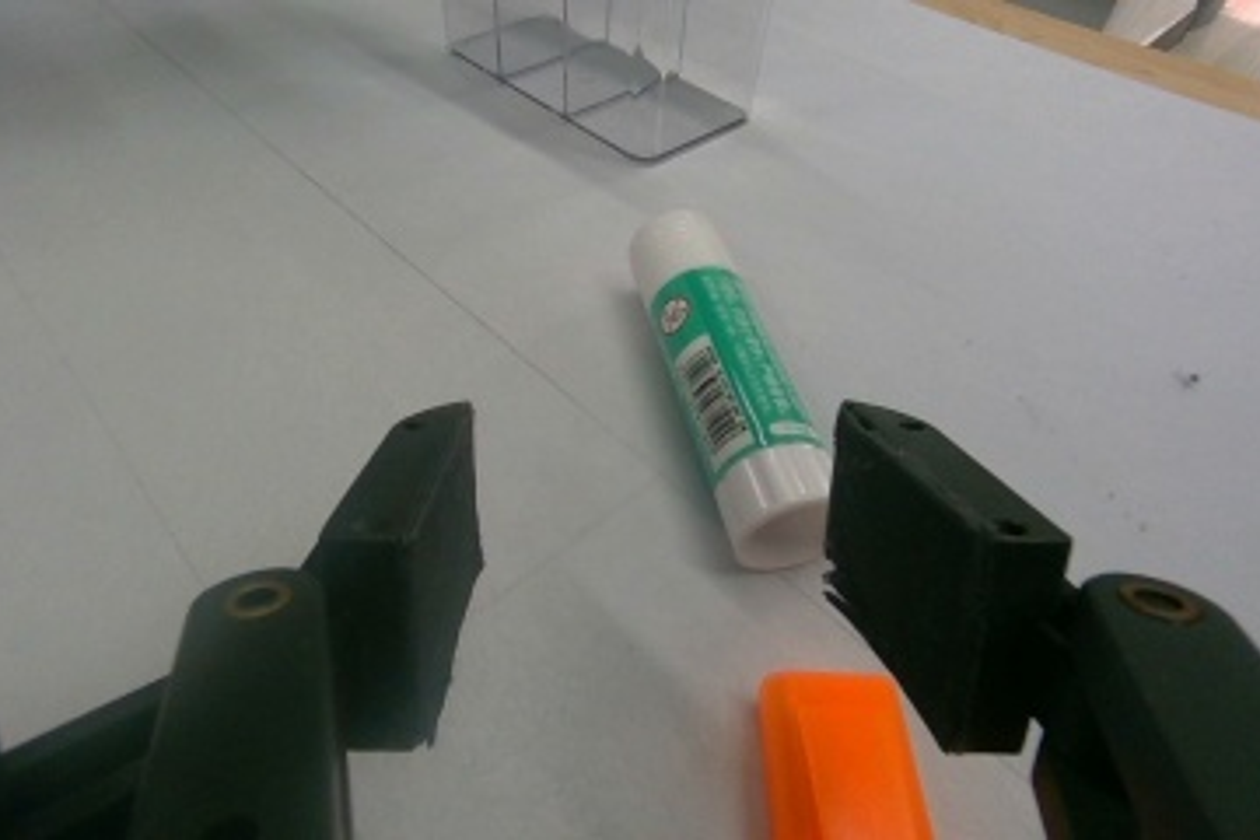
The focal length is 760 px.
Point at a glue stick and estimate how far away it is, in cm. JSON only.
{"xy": [761, 446], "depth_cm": 15.3}
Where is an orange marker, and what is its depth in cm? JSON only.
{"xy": [838, 754], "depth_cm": 12.3}
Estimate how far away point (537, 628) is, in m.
0.153
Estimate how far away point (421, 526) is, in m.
0.074
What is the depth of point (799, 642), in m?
0.151
